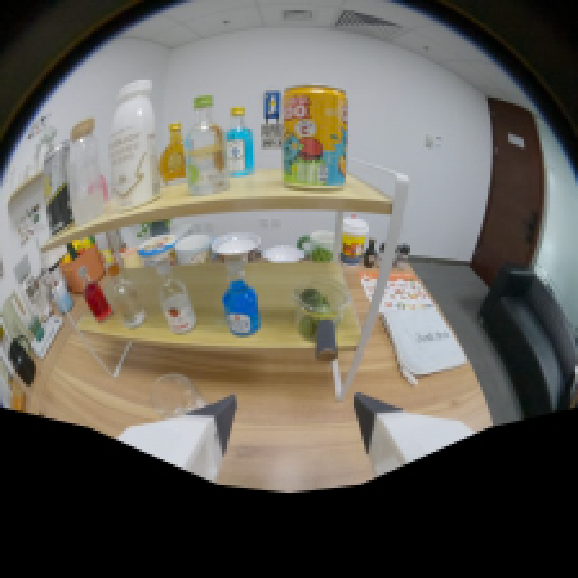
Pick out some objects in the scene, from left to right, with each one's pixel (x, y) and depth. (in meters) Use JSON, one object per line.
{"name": "clear glass bottle", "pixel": [125, 298], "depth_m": 0.246}
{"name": "clear glass bottle", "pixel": [171, 161], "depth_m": 0.241}
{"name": "clear drinking glass", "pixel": [174, 396], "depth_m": 0.266}
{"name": "clear glass bottle", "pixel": [176, 305], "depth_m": 0.243}
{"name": "clear glass bottle", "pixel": [205, 140], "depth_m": 0.145}
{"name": "white bowl", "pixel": [233, 243], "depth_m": 0.668}
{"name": "clear glass bottle", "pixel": [238, 135], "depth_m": 0.219}
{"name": "blue glass bottle", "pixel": [241, 303], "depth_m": 0.241}
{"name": "two-tier wooden shelf", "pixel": [264, 189], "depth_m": 0.177}
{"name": "white bowl", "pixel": [279, 254], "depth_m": 0.696}
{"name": "yellow can", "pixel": [316, 117], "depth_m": 0.128}
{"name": "glass pot with handle", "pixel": [321, 305], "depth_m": 0.253}
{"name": "white drawstring bag", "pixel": [421, 339], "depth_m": 0.433}

